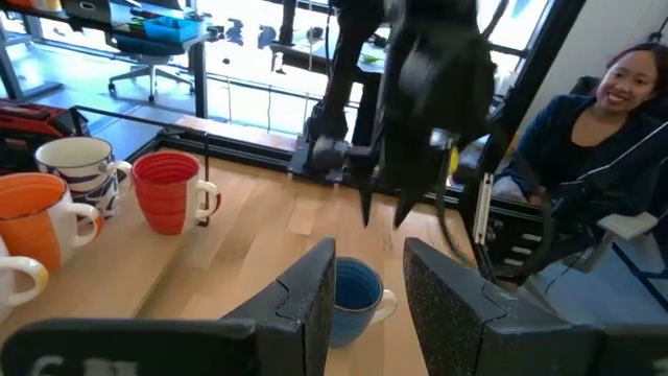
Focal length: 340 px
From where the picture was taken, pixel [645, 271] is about 2.20 metres away.
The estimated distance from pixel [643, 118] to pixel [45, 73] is 4.01 metres.
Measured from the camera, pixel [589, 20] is 2.43 metres away.
